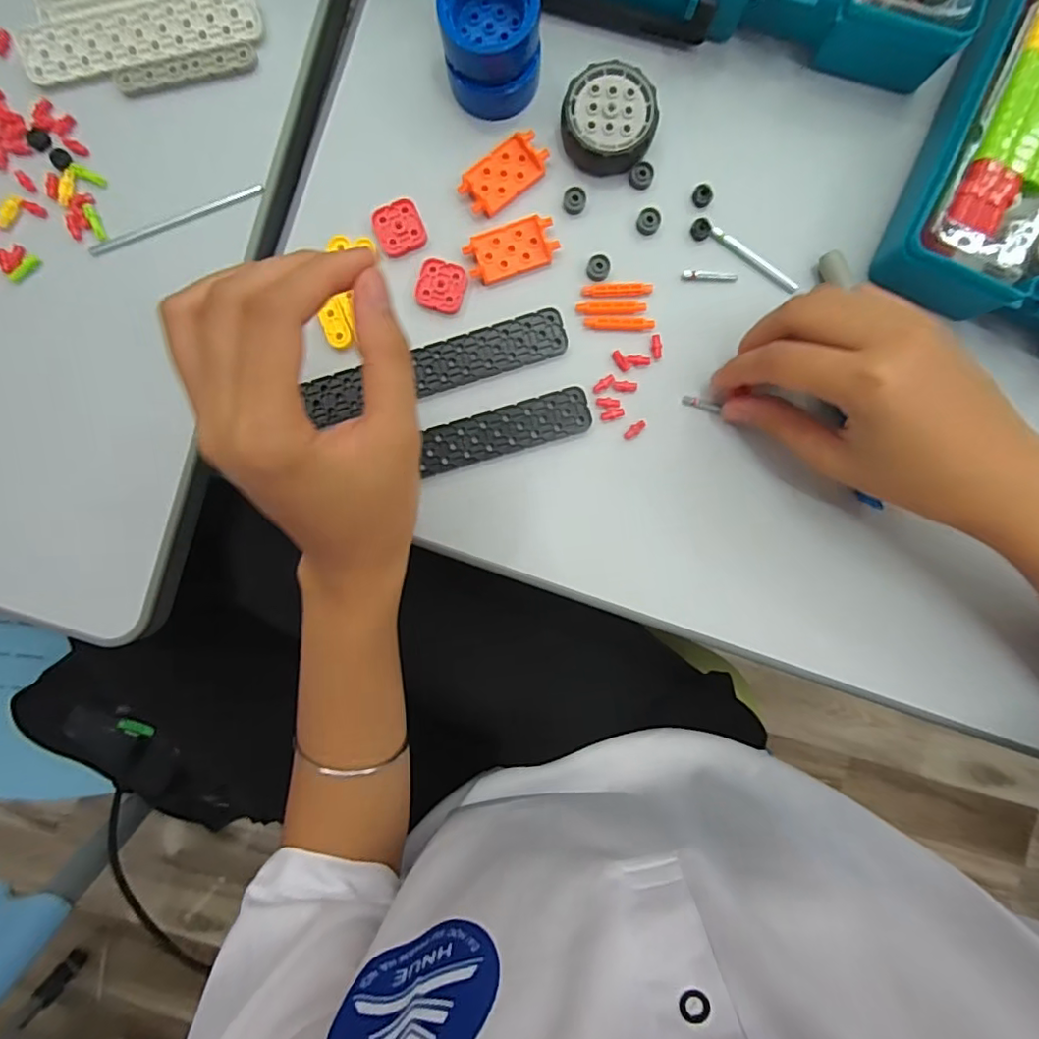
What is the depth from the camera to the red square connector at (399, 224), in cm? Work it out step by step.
Opposite edges: (387, 203), (409, 254)
Physical size across the line of sight ≈ 3.0 cm
Size in the image = sqrt((409 - 387)^2 + (254 - 203)^2) = 56 px
Focal length ≈ 570 px
Distance = focal length * physical size / size in the image = 570 * 3.0 / 56 = 30.5 cm
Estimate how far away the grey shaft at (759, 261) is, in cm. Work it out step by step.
Opposite edges: (711, 229), (798, 293)
Physical size across the line of sight ≈ 5.8 cm
Size in the image = sqrt((798 - 711)^2 + (293 - 229)^2) = 108 px
Distance = focal length * physical size / size in the image = 570 * 5.8 / 108 = 30.6 cm
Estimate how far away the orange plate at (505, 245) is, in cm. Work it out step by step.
Opposite edges: (471, 271), (558, 240)
Physical size across the line of sight ≈ 5.0 cm
Size in the image = sqrt((558 - 471)^2 + (271 - 240)^2) = 92 px
Distance = focal length * physical size / size in the image = 570 * 5.0 / 92 = 31.0 cm
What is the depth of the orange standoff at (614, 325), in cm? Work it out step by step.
Opposite edges: (583, 324), (655, 325)
Physical size across the line of sight ≈ 3.9 cm
Size in the image = sqrt((655 - 583)^2 + (325 - 324)^2) = 72 px
Distance = focal length * physical size / size in the image = 570 * 3.9 / 72 = 30.9 cm
